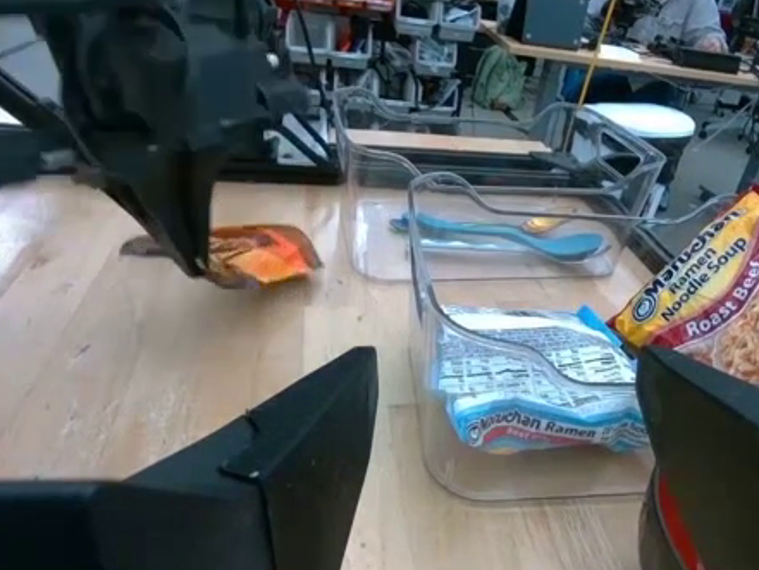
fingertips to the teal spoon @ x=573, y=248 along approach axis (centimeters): 36.2
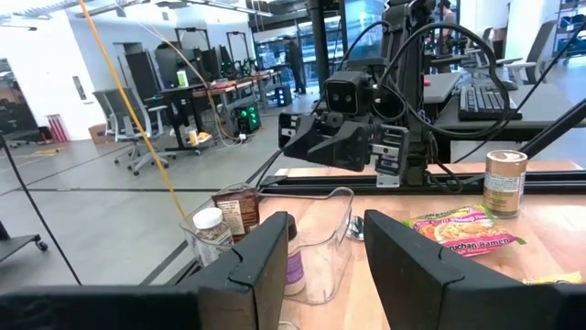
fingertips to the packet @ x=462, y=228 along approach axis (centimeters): 29.6
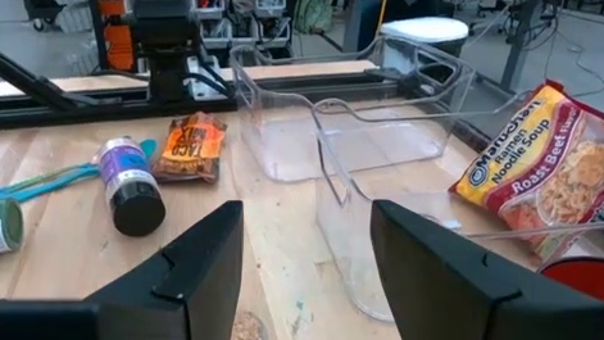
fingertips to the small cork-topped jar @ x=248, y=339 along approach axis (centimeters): 7.3
